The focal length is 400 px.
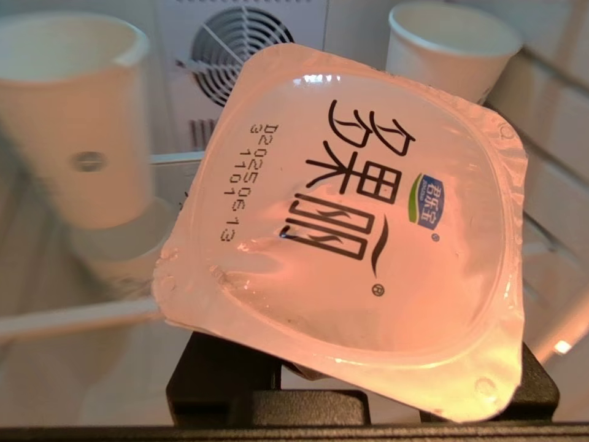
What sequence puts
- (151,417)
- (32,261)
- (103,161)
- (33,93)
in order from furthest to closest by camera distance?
(151,417), (32,261), (103,161), (33,93)

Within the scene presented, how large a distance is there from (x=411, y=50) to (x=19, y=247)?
24.8 cm

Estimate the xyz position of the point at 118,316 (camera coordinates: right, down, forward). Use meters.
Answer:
(-0.083, 0.045, 0.191)

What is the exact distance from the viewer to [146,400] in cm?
30.2

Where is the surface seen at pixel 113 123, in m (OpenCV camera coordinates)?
(-0.086, -0.046, 0.192)

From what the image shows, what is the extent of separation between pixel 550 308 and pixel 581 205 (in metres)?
0.068

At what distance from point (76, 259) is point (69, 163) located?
0.429ft

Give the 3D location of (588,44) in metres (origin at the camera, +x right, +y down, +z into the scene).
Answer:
(0.137, -0.082, 0.182)

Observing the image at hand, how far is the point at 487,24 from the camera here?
0.218 m

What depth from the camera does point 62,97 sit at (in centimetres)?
17.0

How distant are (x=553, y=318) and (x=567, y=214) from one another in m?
0.067

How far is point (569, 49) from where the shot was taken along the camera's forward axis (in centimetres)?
19.1

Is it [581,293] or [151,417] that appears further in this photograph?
[151,417]

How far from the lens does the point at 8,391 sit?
8.53 inches

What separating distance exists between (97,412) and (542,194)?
33.0 cm

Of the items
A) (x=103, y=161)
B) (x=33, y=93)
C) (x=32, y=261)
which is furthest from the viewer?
(x=32, y=261)

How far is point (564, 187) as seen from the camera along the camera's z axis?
0.208 metres

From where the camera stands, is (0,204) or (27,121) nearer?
(27,121)

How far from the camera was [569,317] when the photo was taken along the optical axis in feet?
0.731

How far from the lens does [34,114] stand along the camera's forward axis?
0.563 feet

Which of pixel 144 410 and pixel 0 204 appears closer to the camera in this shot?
pixel 0 204

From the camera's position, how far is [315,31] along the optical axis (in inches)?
11.65
